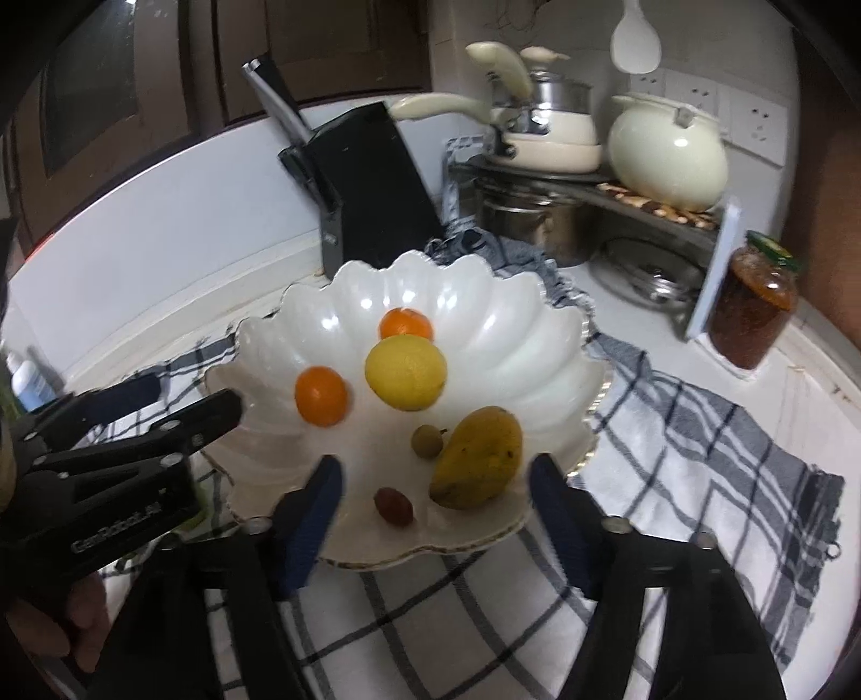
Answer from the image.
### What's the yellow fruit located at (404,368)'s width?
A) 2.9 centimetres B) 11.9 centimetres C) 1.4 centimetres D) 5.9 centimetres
D)

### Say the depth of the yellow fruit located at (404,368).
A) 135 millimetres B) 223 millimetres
B)

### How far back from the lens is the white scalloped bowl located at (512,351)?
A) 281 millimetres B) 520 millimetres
A)

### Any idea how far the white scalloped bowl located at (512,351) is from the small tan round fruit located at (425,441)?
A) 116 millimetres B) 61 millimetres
A)

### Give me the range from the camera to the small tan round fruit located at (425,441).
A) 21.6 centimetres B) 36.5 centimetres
A)

